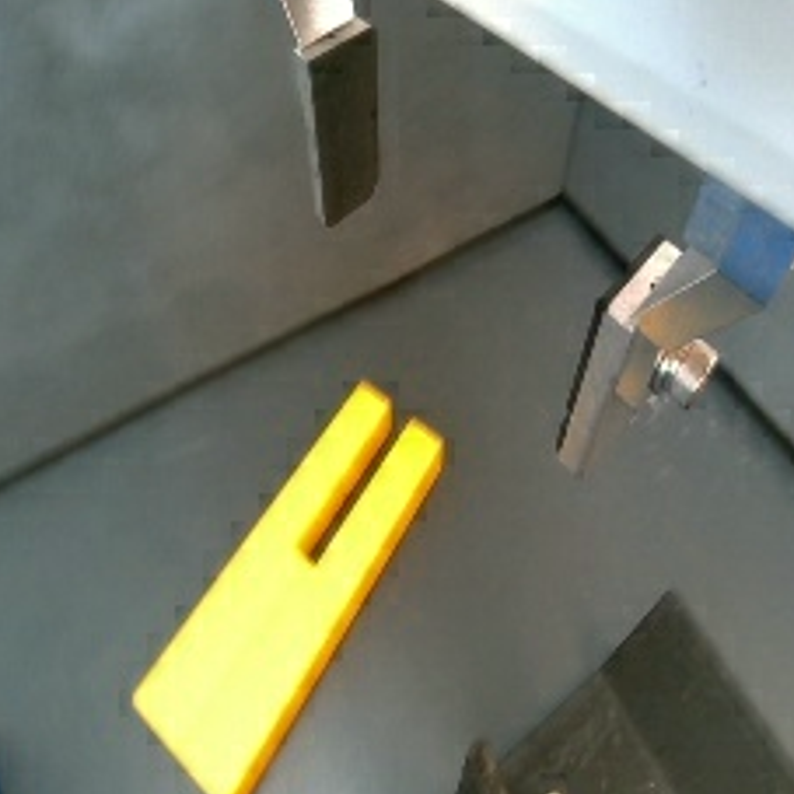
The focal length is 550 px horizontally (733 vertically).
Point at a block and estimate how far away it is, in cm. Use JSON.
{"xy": [229, 687], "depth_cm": 21.9}
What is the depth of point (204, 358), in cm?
30.8
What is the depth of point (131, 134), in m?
0.28
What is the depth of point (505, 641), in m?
0.25
